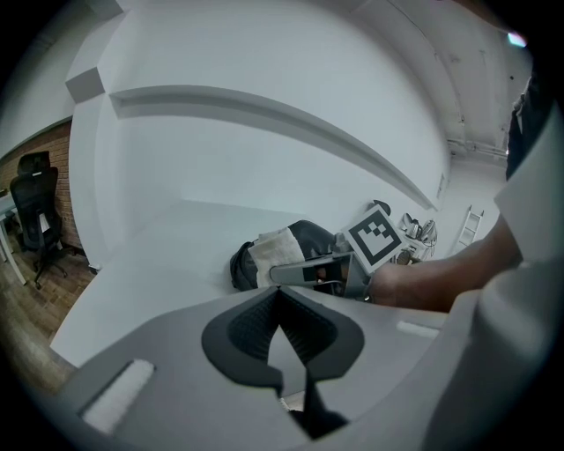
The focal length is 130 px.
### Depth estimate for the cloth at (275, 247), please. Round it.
Maybe 8 in.

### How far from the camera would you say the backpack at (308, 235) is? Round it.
17 in, roughly.

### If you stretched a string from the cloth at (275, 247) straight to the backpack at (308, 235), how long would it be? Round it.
About 9 in.

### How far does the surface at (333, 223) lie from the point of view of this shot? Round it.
I'd estimate 52 in.

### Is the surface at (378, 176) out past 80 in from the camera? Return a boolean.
false

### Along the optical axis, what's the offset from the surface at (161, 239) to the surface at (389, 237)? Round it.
-10 in.

